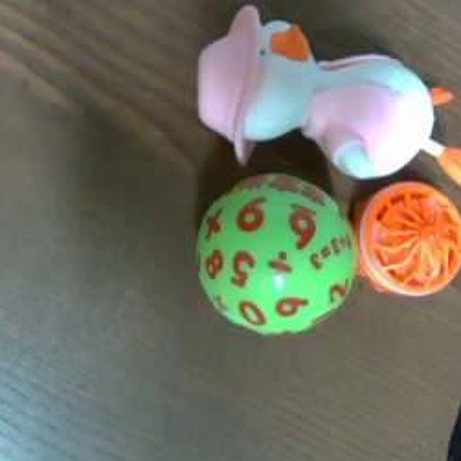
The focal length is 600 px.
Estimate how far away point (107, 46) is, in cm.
28.8
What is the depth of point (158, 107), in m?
0.288
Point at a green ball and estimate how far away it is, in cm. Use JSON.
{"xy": [274, 247], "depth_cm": 22.0}
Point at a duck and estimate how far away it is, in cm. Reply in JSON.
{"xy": [357, 101], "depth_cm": 24.9}
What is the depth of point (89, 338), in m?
0.271
